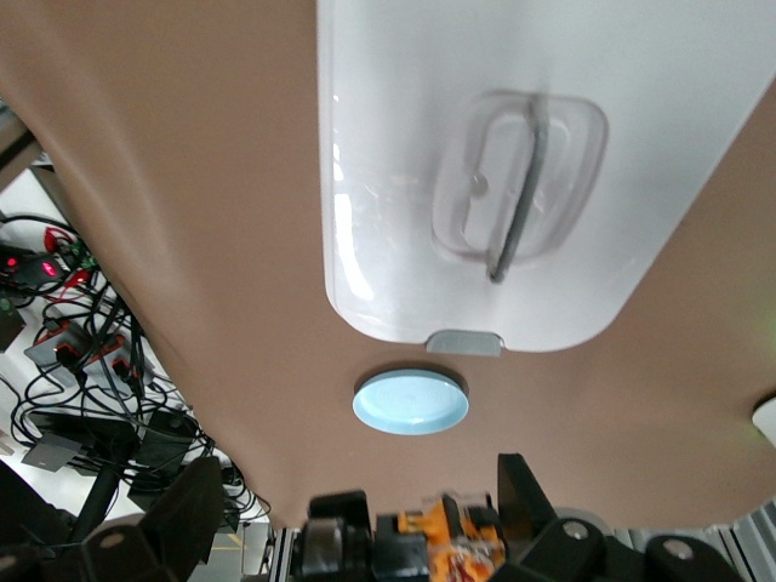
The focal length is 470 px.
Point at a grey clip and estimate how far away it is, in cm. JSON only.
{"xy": [466, 344], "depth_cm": 40.3}
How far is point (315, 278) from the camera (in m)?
0.567
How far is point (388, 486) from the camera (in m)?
1.046
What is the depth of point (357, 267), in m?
0.342
